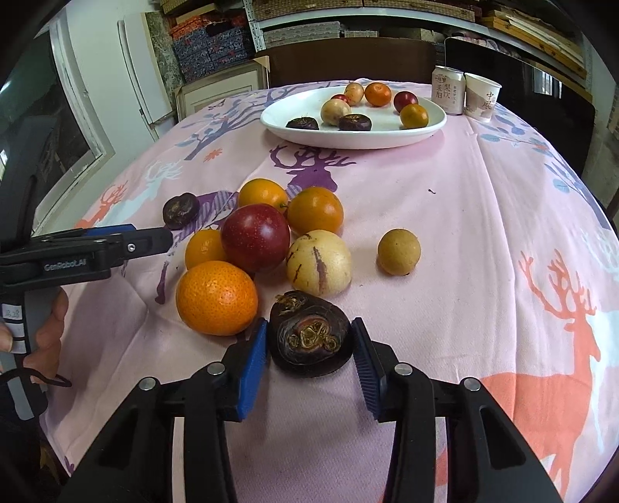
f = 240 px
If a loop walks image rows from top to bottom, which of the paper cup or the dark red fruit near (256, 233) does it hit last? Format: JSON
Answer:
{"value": "the dark red fruit"}
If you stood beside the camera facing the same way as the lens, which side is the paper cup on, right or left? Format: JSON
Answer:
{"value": "right"}
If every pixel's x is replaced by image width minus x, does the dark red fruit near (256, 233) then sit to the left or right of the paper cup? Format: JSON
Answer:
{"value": "right"}
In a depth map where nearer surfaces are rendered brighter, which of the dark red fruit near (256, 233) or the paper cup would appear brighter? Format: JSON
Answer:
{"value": "the dark red fruit"}
